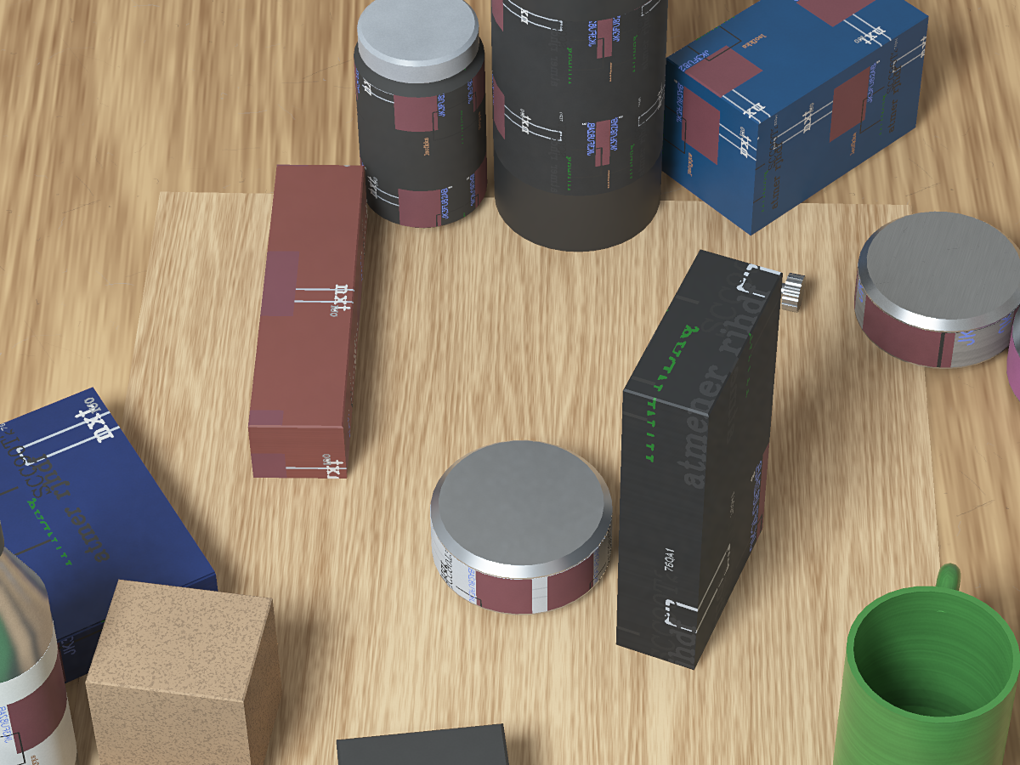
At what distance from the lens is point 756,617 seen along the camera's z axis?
55.47 inches

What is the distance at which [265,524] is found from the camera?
145.0cm

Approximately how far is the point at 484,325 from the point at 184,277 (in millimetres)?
159

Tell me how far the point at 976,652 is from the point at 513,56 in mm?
385

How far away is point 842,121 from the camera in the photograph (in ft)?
5.187

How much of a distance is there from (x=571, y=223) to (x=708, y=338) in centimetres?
28.2

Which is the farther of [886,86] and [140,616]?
[886,86]

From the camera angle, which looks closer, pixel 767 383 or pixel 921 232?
pixel 767 383

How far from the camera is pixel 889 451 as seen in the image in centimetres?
147.9

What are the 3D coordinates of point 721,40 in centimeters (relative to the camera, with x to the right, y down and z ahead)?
(10.9, -17.7, 156.8)

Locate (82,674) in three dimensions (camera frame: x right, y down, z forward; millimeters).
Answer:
(-195, 133, 1389)

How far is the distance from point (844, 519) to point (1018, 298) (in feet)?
0.498

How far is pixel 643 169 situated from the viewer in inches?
61.14

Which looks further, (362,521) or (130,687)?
(362,521)

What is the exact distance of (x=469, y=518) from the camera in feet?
4.612

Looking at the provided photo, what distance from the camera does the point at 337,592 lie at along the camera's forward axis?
1.422 metres

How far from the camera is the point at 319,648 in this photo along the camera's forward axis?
139.9 centimetres
